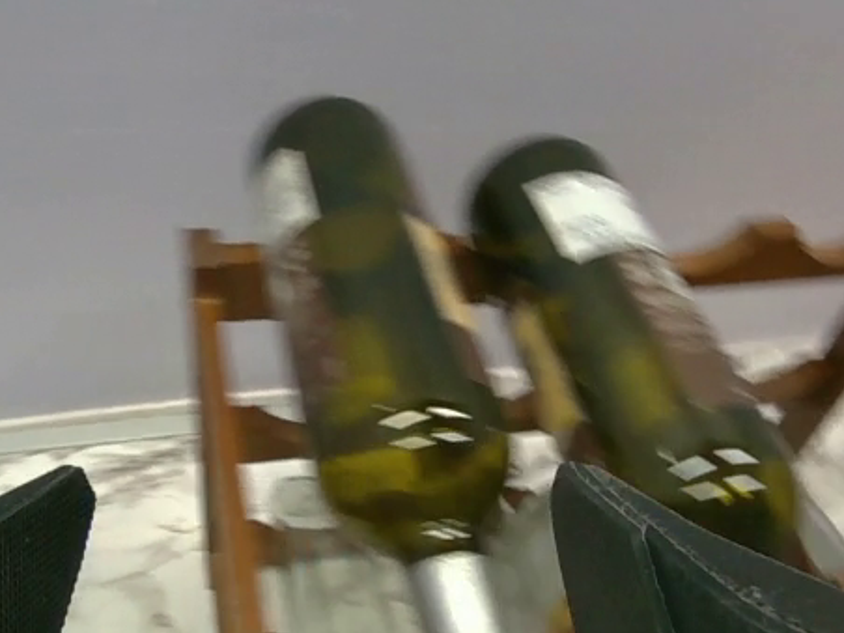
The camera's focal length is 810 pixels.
depth of the bottle at (407, 441)
(Unit: centimeters) Number only. Answer: 26.6
Is the gripper more to the left than the bottle at (407, 441) is? Return a boolean. Answer: true
